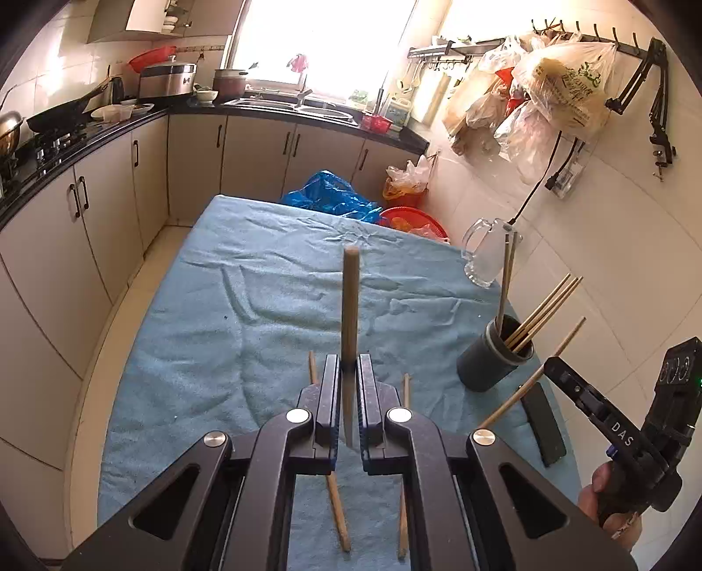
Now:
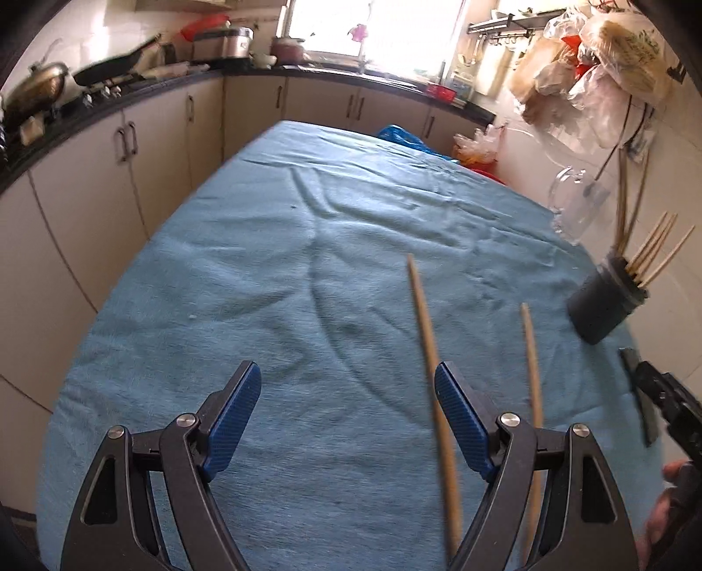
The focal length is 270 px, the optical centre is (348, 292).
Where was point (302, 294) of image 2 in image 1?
[238, 395]
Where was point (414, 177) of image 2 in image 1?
[326, 257]
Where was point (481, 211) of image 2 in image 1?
[385, 283]
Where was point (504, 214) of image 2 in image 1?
[412, 276]
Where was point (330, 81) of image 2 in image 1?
[268, 118]
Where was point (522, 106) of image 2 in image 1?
[453, 138]
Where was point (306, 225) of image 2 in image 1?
[236, 336]
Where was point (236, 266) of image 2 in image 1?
[194, 377]
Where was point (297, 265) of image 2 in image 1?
[233, 372]
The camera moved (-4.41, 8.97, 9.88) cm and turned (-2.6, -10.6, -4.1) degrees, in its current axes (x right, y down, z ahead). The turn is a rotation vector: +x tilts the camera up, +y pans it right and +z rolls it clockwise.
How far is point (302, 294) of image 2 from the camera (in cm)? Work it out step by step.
In image 1: (238, 395)
Lens distortion: too large to triangulate
Estimated depth ≈ 18.4 cm
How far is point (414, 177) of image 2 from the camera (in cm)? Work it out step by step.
In image 1: (326, 257)
Lens distortion: too large to triangulate
Estimated depth ≈ 37.1 cm
